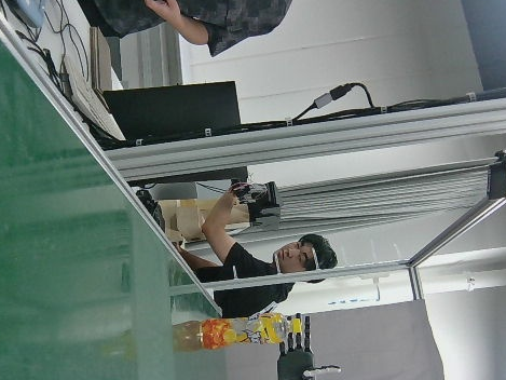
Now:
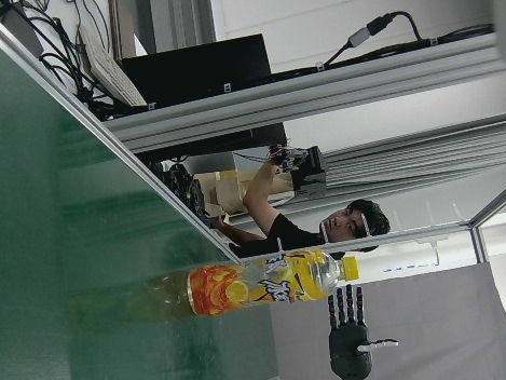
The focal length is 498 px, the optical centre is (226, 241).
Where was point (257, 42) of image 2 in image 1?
[229, 88]
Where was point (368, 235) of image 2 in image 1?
[317, 268]
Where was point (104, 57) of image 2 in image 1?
[84, 86]
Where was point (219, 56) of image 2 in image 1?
[195, 98]
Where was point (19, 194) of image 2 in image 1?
[61, 221]
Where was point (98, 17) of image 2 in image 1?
[80, 49]
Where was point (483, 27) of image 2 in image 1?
[424, 102]
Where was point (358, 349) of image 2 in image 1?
[304, 374]
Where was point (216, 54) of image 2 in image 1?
[192, 95]
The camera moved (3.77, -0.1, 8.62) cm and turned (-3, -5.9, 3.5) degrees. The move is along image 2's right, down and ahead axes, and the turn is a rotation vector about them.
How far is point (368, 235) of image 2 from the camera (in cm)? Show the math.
Same point in image 1: (317, 268)
Lens distortion: small
Without the rotation = (317, 268) rotated by (3, 5.9, -3.5) degrees = (372, 235)
Parallax in x = 372 - 368 = 4 px, too small to triangulate
Depth by eye ≈ 183.4 cm
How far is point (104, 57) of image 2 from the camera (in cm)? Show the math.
Same point in image 1: (84, 86)
Lens distortion: small
Without the rotation = (84, 86) rotated by (3, 5.9, -3.5) degrees = (126, 69)
Parallax in x = 126 - 104 = 22 px
Pixels from centre = 126 - 226 = -100 px
Depth = (focal length * move right - pixels from centre * move ahead) / parallax = (498 * 3.77 - (-100) * 8.62) / 22 = (1877.46 - (-862)) / 22 = 2739.46 / 22 = 124.5 cm
